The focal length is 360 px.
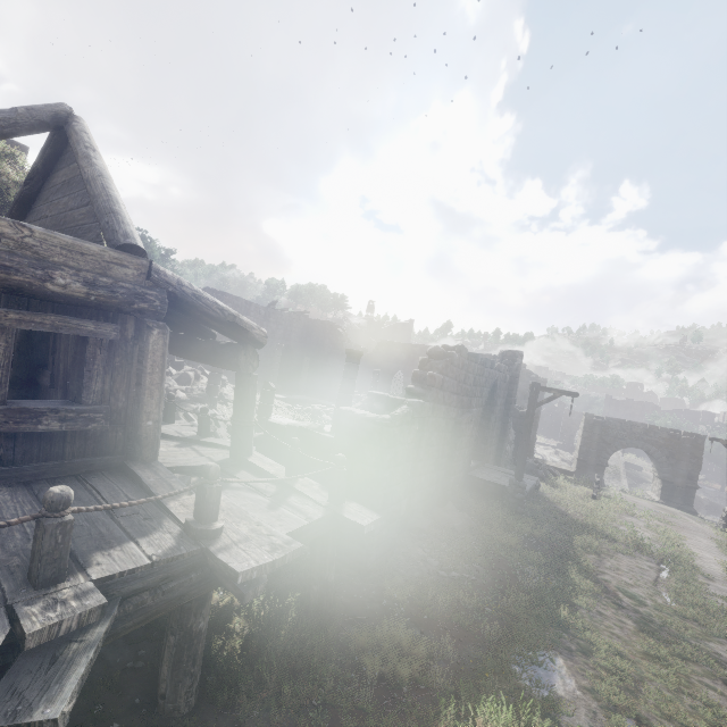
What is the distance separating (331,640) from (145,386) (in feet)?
15.1

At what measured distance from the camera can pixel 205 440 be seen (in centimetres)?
794

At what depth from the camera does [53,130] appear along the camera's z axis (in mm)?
7328

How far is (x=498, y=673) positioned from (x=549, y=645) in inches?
49.0

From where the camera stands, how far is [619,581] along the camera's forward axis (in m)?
8.95

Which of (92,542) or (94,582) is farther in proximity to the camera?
(92,542)

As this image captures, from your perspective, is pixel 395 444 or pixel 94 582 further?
pixel 395 444

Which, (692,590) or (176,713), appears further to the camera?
(692,590)

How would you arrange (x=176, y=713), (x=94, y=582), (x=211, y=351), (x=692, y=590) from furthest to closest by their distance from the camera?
1. (x=692, y=590)
2. (x=211, y=351)
3. (x=176, y=713)
4. (x=94, y=582)

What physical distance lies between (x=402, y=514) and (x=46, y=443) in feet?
21.9

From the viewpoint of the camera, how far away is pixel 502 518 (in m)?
11.6

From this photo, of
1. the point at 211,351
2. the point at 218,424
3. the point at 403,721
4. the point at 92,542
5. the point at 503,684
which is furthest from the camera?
the point at 218,424

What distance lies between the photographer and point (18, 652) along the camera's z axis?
270 centimetres

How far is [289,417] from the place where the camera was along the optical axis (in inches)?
727

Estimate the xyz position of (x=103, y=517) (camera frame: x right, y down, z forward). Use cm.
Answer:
(-289, 172, 405)

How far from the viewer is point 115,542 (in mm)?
3658

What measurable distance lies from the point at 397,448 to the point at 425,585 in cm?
273

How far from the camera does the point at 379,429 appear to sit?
752 cm

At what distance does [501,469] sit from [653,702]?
12.1 metres

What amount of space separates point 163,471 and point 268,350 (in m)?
26.4

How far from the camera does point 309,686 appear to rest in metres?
4.52

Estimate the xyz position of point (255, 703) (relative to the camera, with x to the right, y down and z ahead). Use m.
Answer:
(-1.28, 4.01, 4.29)

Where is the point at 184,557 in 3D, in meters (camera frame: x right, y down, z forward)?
(-1.85, 2.00, 3.76)
